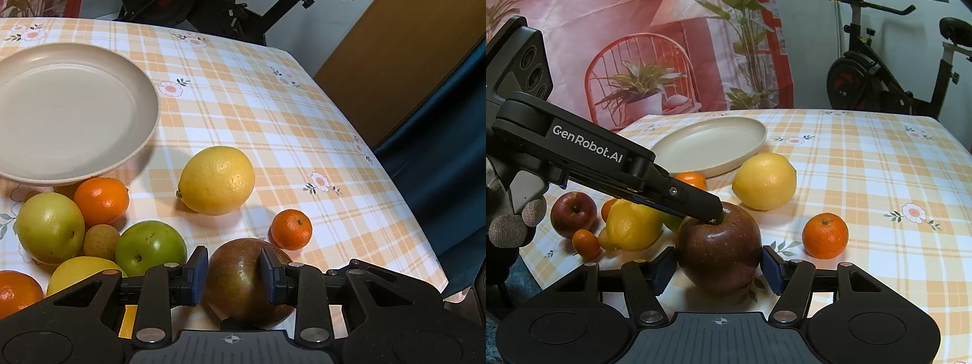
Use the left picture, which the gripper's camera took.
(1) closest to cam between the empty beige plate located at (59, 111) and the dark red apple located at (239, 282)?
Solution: dark red apple
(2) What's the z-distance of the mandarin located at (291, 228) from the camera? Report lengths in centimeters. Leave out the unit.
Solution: 23.9
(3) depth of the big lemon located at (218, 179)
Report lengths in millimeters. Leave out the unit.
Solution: 207
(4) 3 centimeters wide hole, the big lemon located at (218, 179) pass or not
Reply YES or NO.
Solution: NO.
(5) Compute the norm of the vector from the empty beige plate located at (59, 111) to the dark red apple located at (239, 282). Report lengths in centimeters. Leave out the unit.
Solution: 22.5
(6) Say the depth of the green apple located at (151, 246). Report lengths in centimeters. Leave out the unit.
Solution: 15.9
